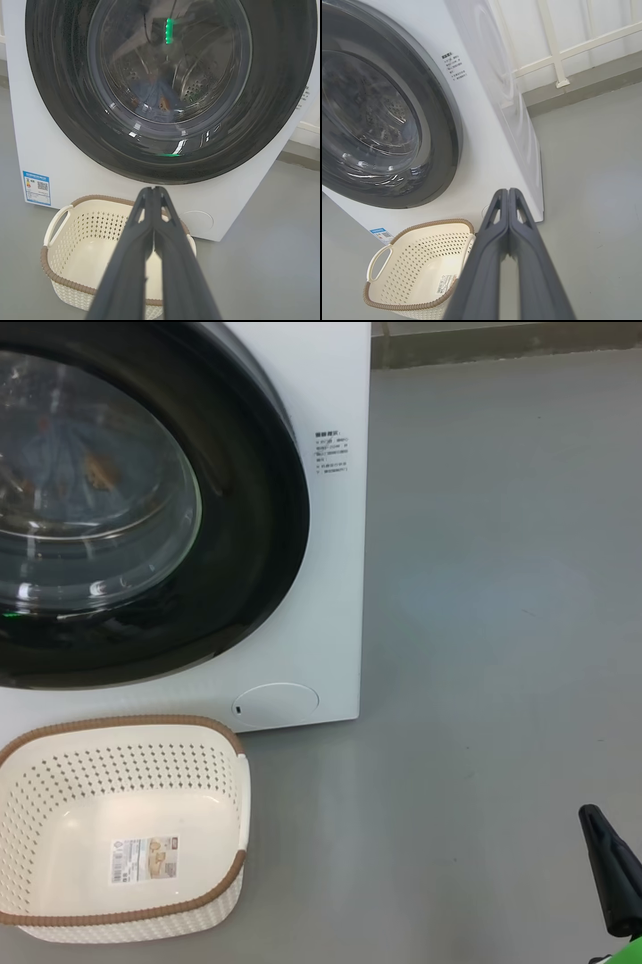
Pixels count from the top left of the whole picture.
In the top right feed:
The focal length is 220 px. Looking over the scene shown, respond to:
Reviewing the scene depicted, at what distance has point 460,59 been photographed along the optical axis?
1.247 feet

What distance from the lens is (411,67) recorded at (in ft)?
1.17

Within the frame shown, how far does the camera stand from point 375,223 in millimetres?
723

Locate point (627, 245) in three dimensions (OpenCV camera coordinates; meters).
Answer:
(0.316, 0.188, 0.448)

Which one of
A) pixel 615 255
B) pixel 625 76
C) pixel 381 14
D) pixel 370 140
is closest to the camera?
pixel 381 14

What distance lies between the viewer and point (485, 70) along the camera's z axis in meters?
0.43

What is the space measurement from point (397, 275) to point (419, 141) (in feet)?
1.31

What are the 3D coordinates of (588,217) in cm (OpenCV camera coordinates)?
(28.0, 15.1, 55.2)

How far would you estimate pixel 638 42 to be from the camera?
1049 mm

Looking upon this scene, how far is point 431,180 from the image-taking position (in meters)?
0.52

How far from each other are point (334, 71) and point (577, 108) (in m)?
1.00

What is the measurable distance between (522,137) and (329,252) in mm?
1013

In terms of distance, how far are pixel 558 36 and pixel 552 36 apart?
5.0 cm

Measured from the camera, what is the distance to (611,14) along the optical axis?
3.179 ft

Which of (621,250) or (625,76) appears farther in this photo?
(625,76)

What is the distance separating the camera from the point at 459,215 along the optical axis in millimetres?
628

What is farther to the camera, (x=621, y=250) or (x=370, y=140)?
(x=370, y=140)
